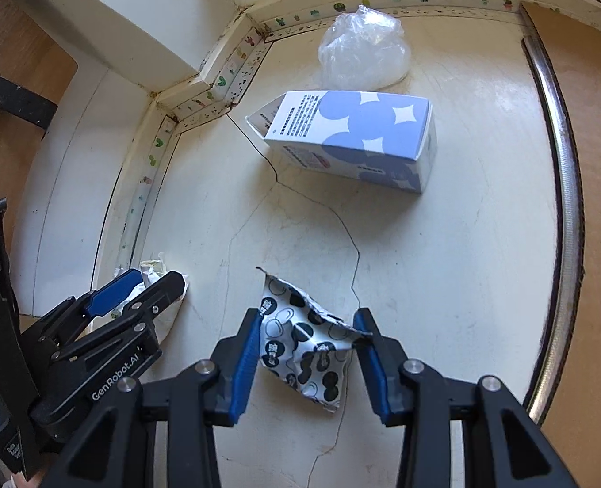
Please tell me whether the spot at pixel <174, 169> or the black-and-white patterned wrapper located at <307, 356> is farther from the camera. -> The spot at pixel <174, 169> is the more distant one.
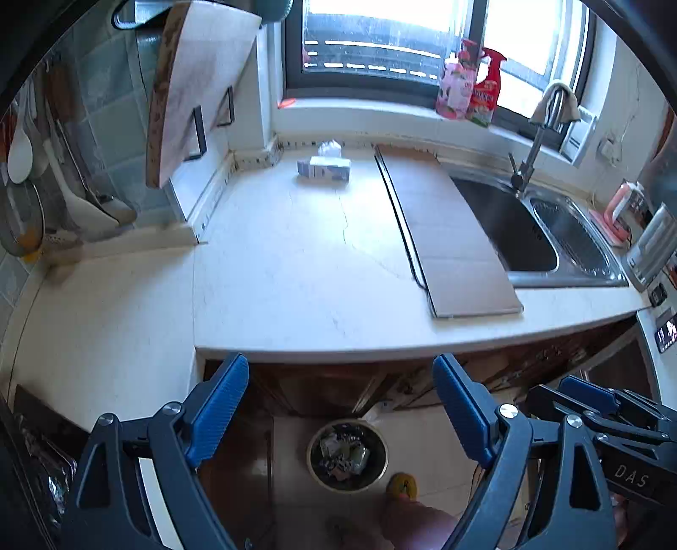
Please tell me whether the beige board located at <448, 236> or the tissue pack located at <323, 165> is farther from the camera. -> The tissue pack is the more distant one.
